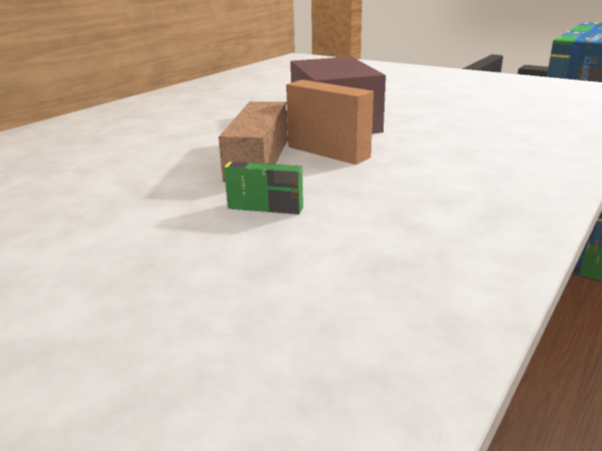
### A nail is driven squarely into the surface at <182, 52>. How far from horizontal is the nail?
0 deg

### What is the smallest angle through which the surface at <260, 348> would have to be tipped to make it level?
0 deg

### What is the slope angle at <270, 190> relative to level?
90 deg

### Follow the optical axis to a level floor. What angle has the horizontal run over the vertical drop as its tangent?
63 deg

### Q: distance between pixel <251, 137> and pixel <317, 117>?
14.3 centimetres

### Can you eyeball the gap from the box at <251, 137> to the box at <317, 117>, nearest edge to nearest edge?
0.6 centimetres

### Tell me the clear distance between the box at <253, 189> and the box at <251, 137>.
6.5 centimetres

